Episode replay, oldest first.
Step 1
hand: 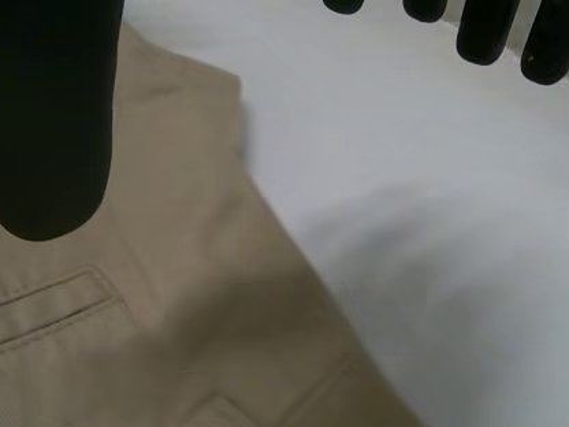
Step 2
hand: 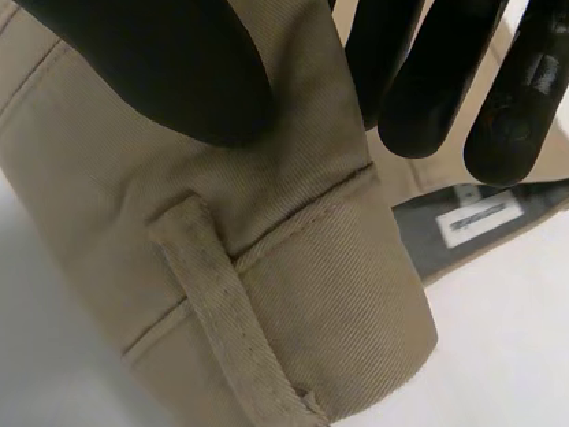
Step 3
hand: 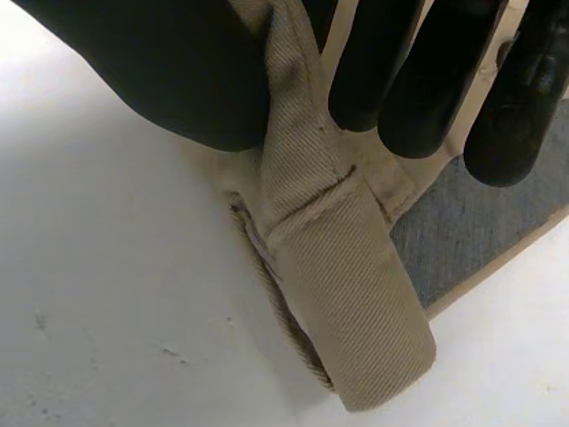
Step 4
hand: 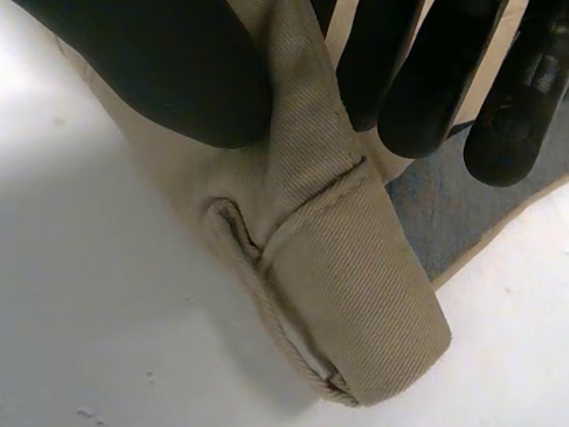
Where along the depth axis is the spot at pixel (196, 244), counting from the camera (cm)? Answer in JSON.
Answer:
{"estimate_cm": 16.0}
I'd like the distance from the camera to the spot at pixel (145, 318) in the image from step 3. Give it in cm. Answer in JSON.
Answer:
{"estimate_cm": 13.9}
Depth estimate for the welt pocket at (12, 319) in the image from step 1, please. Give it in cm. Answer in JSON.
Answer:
{"estimate_cm": 18.0}
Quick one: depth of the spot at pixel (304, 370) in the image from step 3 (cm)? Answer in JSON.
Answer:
{"estimate_cm": 14.9}
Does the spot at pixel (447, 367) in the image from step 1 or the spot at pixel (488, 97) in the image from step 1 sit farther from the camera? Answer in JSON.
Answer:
{"estimate": "spot at pixel (488, 97) in the image from step 1"}
